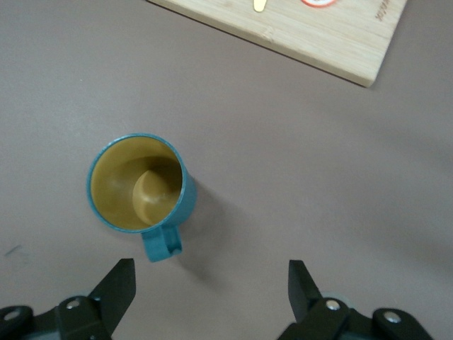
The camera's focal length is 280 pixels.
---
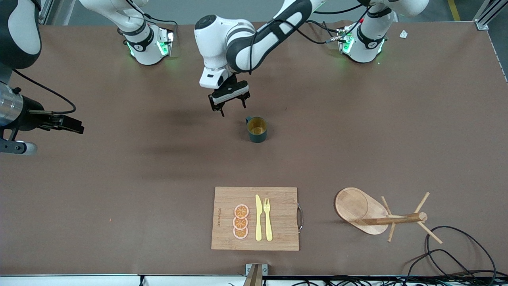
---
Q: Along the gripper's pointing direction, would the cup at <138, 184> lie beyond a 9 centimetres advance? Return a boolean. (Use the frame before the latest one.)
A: true
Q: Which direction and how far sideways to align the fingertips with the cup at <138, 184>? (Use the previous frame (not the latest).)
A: left by 9.5 centimetres
